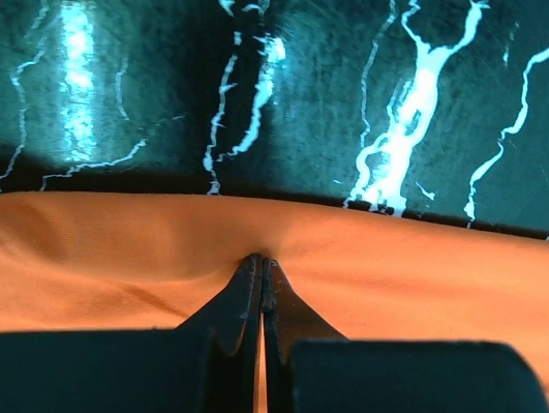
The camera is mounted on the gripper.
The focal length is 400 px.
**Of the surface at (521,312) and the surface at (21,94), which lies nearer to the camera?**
the surface at (21,94)

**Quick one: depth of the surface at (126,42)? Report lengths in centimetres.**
about 10.5cm

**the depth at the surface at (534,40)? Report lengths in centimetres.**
about 12.5cm

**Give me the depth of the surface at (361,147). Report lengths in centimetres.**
about 13.4cm

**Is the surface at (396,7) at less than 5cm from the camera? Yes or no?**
no

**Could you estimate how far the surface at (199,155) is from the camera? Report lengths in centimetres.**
about 12.6cm

